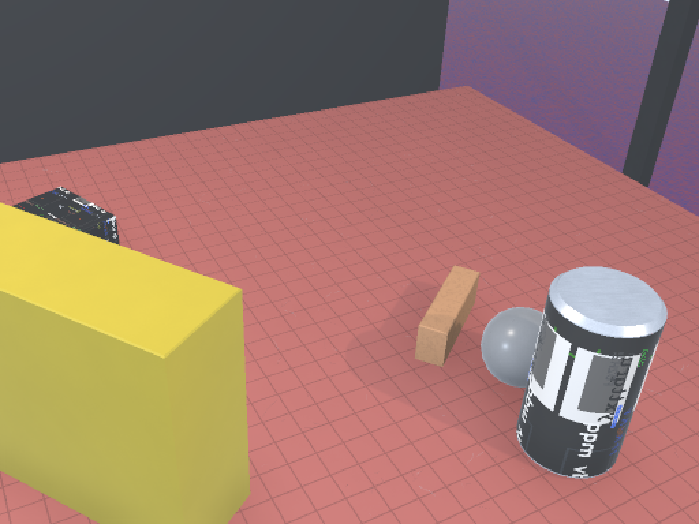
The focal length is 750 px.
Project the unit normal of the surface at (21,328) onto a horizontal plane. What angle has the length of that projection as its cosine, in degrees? 0°
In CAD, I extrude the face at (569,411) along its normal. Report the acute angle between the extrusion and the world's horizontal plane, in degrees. 0°
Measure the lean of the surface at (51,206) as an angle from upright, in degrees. 90°
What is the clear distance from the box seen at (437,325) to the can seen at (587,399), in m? 0.07 metres
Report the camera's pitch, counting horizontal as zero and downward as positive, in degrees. 34°
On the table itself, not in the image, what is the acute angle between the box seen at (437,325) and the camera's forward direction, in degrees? 22°
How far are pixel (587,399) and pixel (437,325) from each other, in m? 0.14 metres
